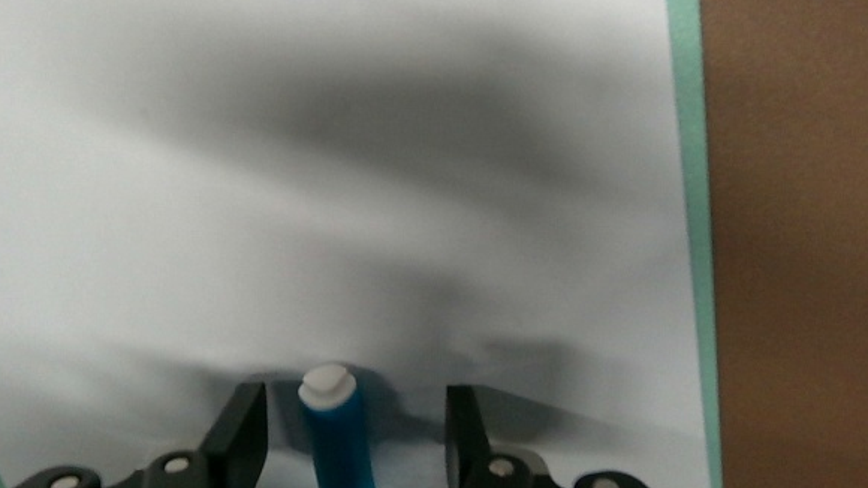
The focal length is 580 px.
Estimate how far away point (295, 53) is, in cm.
13.6
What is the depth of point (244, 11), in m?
0.135
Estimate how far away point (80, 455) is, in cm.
17.6
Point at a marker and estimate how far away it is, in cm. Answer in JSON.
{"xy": [341, 460], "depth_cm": 15.2}
